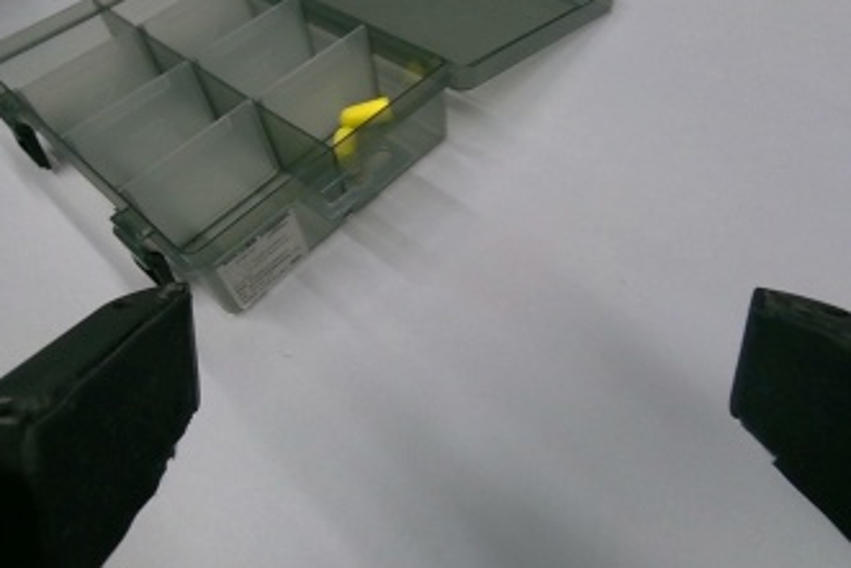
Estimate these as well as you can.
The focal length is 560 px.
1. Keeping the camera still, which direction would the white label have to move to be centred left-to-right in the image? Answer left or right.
right
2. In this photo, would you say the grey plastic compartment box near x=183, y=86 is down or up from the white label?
up
